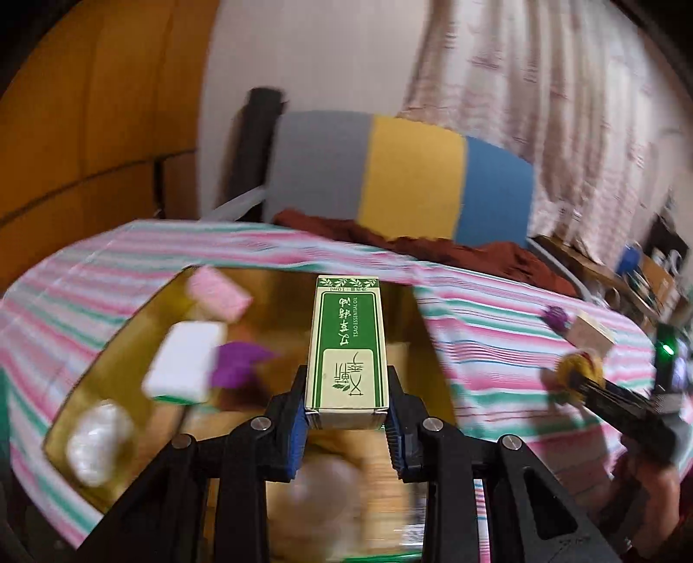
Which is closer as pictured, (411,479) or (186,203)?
(411,479)

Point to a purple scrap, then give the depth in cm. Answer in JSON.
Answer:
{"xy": [236, 362], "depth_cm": 19.6}

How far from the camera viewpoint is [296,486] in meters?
0.11

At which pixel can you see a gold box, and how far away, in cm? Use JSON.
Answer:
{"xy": [415, 321], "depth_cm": 27.0}

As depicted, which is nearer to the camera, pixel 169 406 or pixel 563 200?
pixel 169 406

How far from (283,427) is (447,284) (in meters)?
0.40

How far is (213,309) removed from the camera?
0.25 metres

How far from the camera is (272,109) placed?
89.3 centimetres

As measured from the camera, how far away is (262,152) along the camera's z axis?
0.95m

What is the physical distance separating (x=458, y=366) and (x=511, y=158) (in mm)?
1092

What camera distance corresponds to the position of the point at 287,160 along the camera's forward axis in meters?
0.90

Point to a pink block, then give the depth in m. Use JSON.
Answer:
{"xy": [218, 292], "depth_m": 0.243}

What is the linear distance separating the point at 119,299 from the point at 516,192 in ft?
4.26

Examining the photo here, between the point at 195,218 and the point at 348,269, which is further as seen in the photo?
the point at 195,218

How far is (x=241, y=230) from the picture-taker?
497 millimetres

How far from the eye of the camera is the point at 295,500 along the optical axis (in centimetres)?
10.4

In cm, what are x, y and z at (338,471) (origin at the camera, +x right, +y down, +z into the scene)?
(-0.3, 9.0, 12.1)

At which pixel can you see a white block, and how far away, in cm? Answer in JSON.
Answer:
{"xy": [185, 365], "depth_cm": 19.4}

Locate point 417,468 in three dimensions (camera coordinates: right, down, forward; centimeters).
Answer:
(2.0, 4.6, 6.2)

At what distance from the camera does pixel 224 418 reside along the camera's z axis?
0.482 ft

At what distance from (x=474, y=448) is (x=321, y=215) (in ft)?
3.21
